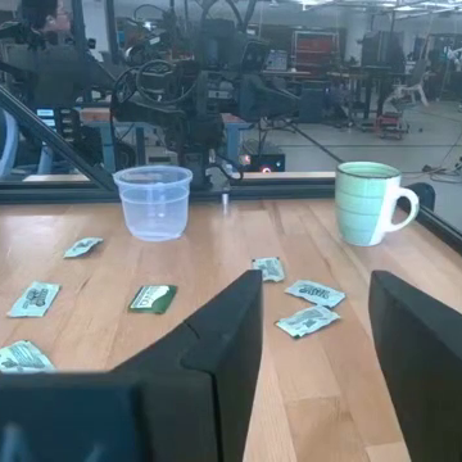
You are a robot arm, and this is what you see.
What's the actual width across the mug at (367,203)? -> 113 mm
